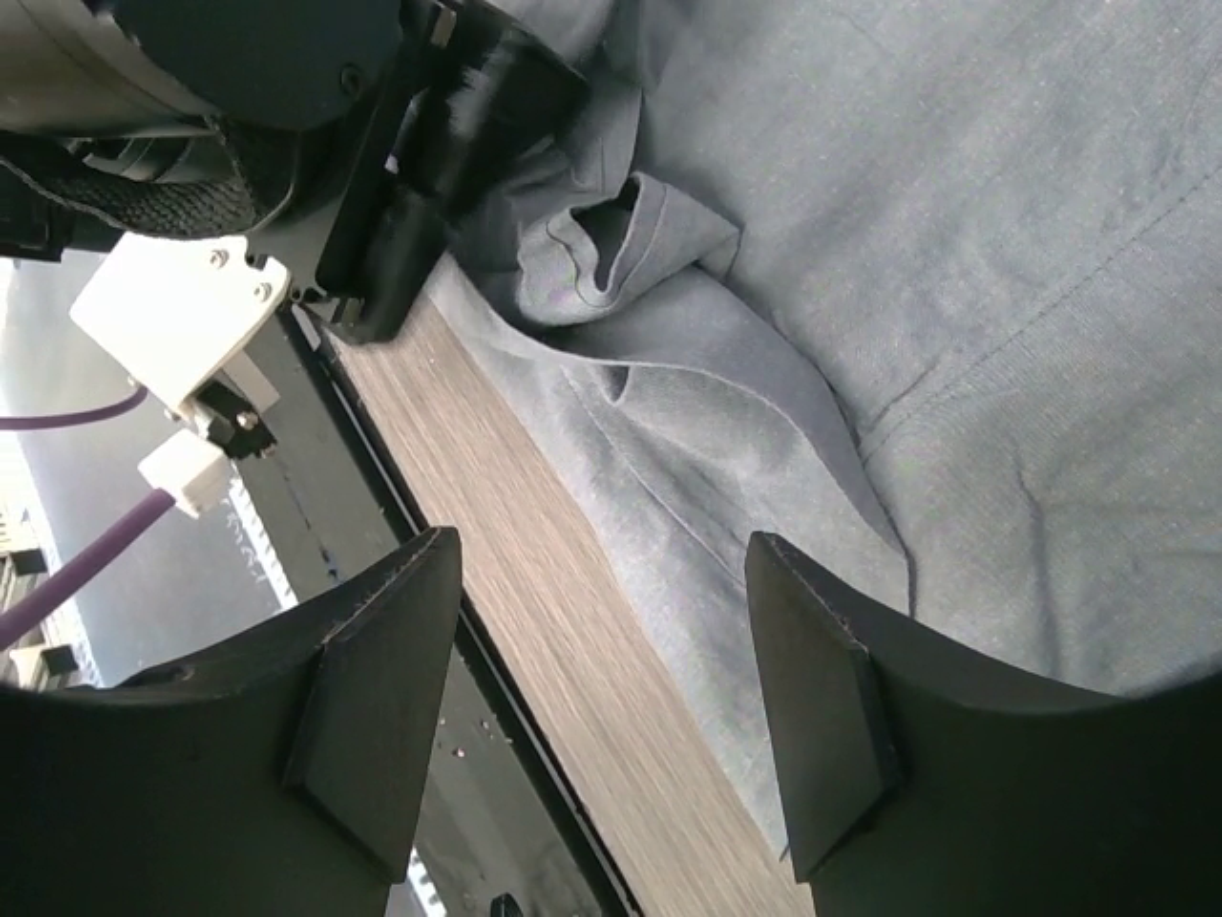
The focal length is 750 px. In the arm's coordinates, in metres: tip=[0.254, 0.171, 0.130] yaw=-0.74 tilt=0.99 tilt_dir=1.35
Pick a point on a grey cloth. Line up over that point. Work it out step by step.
Grey cloth: at (854, 281)
Spot straight below the gripper: (818, 497)
Offset right in the image ≈ 0.011 m
Offset up in the image ≈ 0.067 m
Image right, in the arm's axes = (cos(yaw), sin(yaw)) = (cos(-0.74), sin(-0.74)) = (0.738, -0.674)
Image up, in the arm's axes = (-sin(yaw), cos(yaw)) = (0.674, 0.738)
Move = offset right · image right + offset up · image up = 0.011 · (0.738, -0.674) + 0.067 · (0.674, 0.738) = (0.053, 0.042) m
Goal = tip + move = (0.254, 0.171) + (0.053, 0.042) = (0.307, 0.213) m
Distance to move = √(0.053² + 0.042²) = 0.068 m
Lined up to begin with (within 0.02 m)? 0.068 ≥ 0.02, so no
